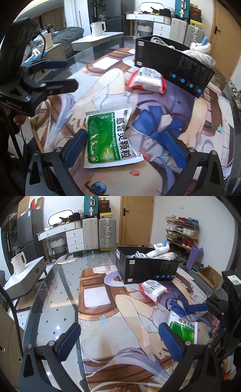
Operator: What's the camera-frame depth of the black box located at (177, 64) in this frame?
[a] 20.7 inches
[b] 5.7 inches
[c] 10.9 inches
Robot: b
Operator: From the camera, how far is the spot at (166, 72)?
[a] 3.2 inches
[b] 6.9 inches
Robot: b
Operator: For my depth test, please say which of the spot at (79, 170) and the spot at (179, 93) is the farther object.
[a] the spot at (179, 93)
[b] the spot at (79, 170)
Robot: a
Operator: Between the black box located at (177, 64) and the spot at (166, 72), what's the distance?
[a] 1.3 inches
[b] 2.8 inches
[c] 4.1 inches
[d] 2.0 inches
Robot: a
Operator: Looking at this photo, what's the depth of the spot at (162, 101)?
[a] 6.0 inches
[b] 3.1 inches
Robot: a
